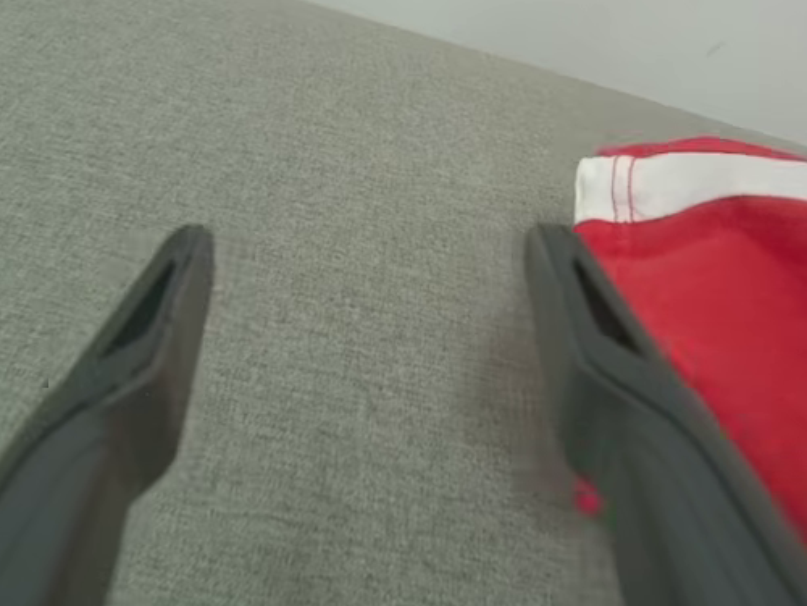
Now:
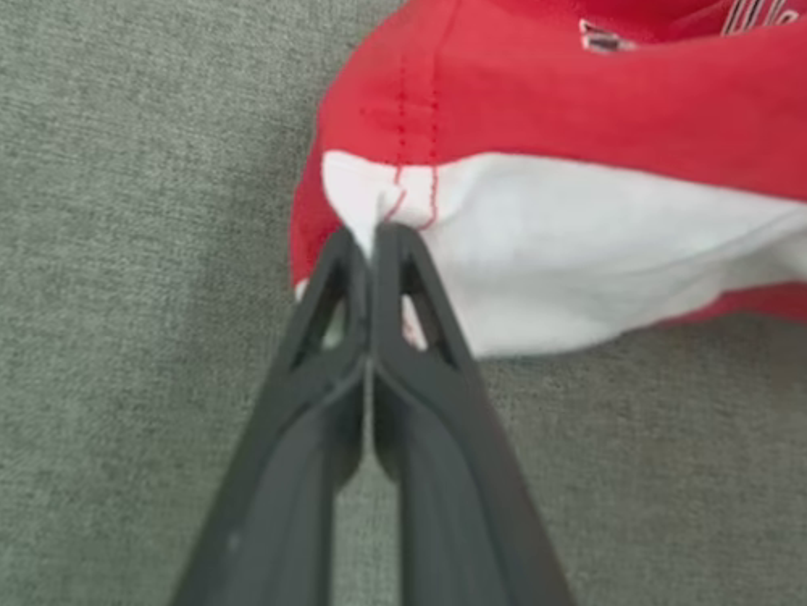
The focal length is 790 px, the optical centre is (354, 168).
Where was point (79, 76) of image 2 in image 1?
out of view
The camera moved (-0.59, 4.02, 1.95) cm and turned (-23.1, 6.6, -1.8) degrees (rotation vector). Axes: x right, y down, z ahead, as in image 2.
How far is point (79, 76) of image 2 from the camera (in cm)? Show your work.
Same point in image 1: out of view, so can't triangulate
Estimated depth ≈ 14.9 cm
